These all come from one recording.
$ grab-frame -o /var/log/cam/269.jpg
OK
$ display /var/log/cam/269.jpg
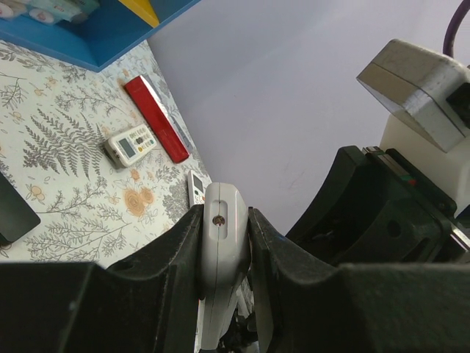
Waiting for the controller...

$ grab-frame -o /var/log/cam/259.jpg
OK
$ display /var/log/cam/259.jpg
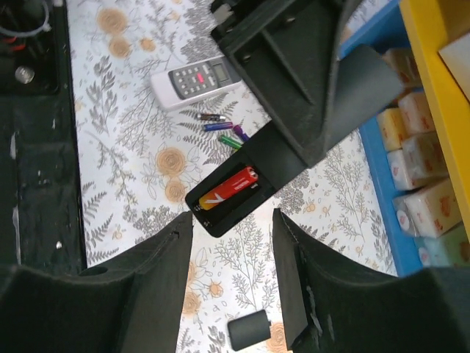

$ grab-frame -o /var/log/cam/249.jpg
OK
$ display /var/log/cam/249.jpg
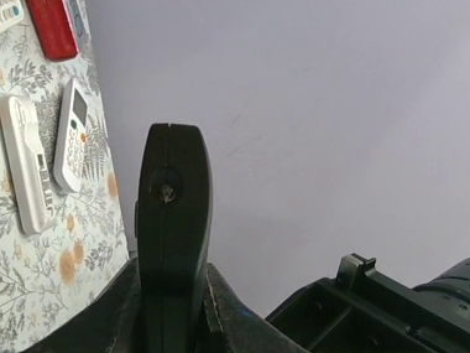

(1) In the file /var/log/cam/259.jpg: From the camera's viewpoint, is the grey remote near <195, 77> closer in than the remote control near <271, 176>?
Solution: no
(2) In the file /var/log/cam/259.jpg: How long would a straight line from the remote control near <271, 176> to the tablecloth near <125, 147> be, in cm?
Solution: 26.4
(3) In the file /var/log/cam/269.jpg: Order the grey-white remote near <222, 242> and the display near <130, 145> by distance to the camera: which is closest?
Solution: grey-white remote
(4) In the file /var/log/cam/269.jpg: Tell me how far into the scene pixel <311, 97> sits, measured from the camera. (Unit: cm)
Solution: 75.4
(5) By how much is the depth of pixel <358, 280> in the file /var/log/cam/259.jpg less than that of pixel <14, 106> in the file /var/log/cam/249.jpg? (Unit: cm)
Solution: 36.7
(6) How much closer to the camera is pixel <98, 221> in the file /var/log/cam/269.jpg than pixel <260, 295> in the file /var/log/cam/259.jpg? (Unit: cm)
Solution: 5.7
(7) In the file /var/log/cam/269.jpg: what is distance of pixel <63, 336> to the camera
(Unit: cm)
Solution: 3.0
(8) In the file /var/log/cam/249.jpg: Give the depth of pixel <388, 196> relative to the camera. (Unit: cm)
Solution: 78.4
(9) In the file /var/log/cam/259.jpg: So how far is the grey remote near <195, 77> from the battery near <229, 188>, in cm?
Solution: 27.7
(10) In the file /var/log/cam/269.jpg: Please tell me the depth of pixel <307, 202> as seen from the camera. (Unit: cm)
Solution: 77.5
